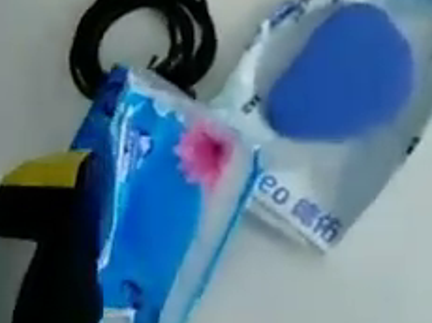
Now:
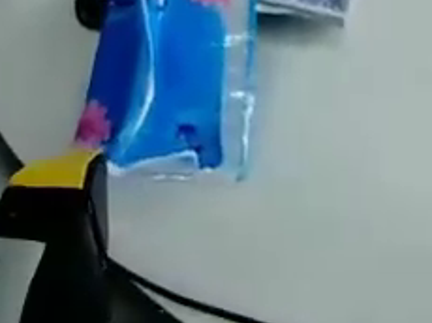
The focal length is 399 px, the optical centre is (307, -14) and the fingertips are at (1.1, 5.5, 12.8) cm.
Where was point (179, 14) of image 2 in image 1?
[159, 172]
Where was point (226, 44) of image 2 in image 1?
[197, 230]
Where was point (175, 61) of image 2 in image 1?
[140, 218]
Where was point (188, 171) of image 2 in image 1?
out of view
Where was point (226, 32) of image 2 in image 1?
[201, 219]
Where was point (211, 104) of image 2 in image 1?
[163, 279]
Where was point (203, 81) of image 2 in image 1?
[162, 254]
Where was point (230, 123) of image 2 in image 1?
[175, 303]
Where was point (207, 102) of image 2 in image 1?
[160, 275]
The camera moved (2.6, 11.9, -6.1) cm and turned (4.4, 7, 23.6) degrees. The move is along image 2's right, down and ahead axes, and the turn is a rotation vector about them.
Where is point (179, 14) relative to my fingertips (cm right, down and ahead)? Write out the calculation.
In image 1: (159, 172)
Lens distortion: too large to triangulate
Estimated depth: about 22.3 cm
Right of the camera: about -7.5 cm
Down from the camera: about 1.6 cm
Offset = (right, down, depth) - fingertips = (-7.5, 1.6, 22.3) - (1.1, 5.5, 12.8) = (-8.6, -3.9, 9.5) cm
Between the fingers? no
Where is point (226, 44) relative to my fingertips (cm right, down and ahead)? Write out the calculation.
In image 1: (197, 230)
Lens distortion: too large to triangulate
Estimated depth: about 21.0 cm
Right of the camera = (x - centre x) * depth / focal length = (226 - 307) * 21.0 / 399 = -4.3 cm
Down from the camera = (y - centre y) * depth / focal length = (44 - (-14)) * 21.0 / 399 = 3.1 cm
Offset = (right, down, depth) - fingertips = (-4.3, 3.1, 21.0) - (1.1, 5.5, 12.8) = (-5.4, -2.4, 8.2) cm
Between the fingers? no
